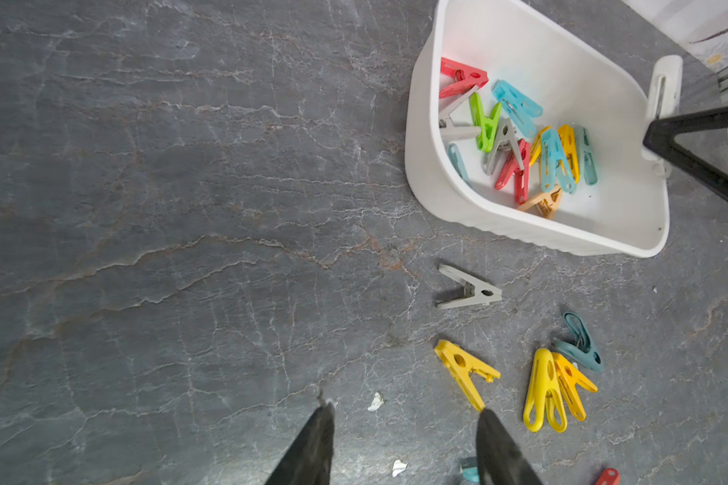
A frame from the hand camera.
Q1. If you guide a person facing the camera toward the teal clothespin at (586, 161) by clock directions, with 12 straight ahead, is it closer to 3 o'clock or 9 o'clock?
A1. 9 o'clock.

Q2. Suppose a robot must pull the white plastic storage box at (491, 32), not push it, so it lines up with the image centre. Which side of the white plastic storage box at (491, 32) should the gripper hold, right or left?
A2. Left.

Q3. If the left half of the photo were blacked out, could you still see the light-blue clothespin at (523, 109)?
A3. Yes.

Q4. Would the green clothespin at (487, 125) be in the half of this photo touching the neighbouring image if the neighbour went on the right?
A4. Yes.

